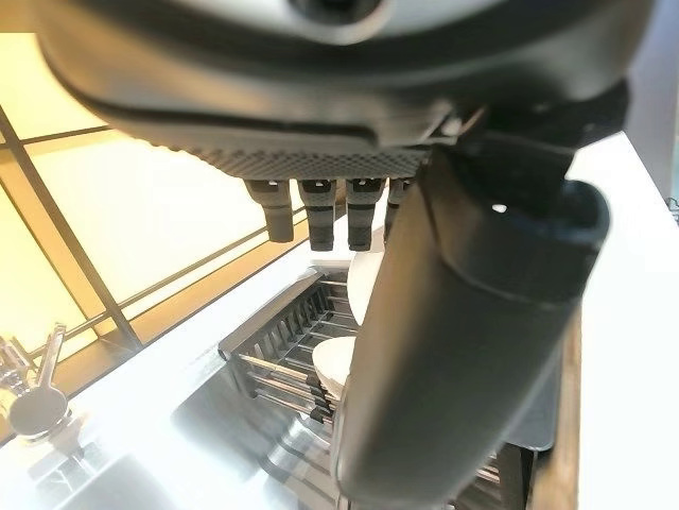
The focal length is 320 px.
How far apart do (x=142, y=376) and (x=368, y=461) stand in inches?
15.05

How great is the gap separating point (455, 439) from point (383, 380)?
0.018m

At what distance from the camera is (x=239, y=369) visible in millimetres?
426

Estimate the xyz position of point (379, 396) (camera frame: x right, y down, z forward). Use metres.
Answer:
(0.005, 0.025, 0.063)

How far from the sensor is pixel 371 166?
7.5 centimetres

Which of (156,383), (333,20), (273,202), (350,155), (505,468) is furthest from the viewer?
(156,383)

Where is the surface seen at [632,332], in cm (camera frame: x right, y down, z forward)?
(20.4, 4.6, 23.7)

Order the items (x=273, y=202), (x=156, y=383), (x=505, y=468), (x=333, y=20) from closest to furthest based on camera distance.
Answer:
1. (x=333, y=20)
2. (x=273, y=202)
3. (x=505, y=468)
4. (x=156, y=383)

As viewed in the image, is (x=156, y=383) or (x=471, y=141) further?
(x=156, y=383)

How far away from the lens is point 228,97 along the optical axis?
0.048 m

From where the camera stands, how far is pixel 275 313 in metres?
0.471

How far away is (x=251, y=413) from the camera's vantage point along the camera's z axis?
45.9cm

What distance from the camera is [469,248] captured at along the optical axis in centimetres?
4.7

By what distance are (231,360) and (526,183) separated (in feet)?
1.421

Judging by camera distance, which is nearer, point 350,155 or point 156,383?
point 350,155

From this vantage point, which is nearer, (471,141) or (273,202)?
(471,141)

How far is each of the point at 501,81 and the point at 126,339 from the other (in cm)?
50.5

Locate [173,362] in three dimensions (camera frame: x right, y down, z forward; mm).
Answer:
(-209, 108, 379)

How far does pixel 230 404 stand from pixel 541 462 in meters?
0.359

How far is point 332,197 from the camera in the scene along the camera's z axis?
0.497 feet

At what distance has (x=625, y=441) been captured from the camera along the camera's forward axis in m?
0.173

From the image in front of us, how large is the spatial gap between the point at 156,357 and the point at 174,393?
52 mm

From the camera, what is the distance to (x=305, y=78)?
0.045m
